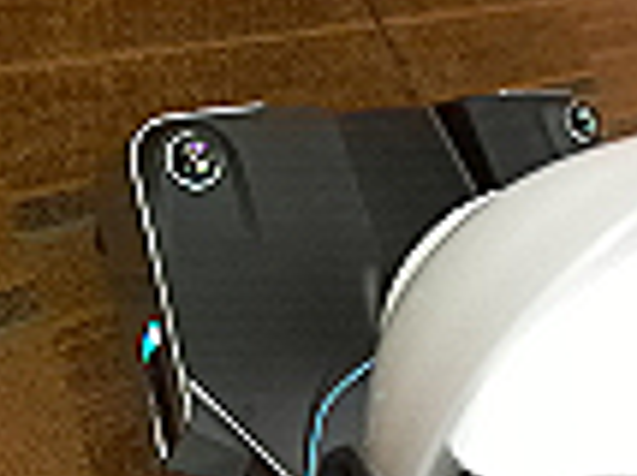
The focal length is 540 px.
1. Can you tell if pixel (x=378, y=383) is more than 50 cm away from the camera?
No
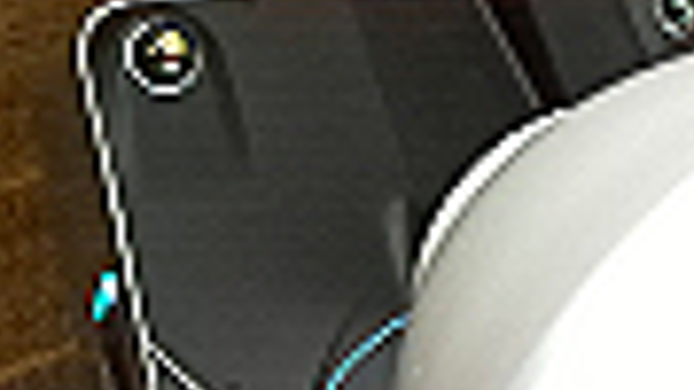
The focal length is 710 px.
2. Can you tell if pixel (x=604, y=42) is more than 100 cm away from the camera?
No
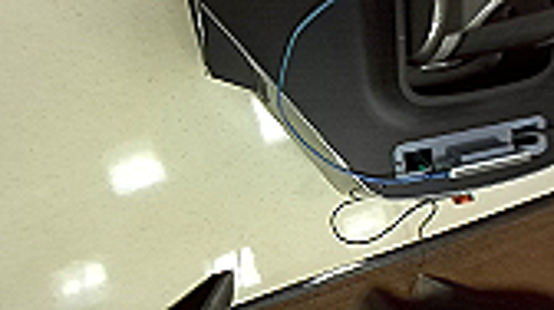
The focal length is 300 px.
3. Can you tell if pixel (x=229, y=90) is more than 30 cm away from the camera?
Yes
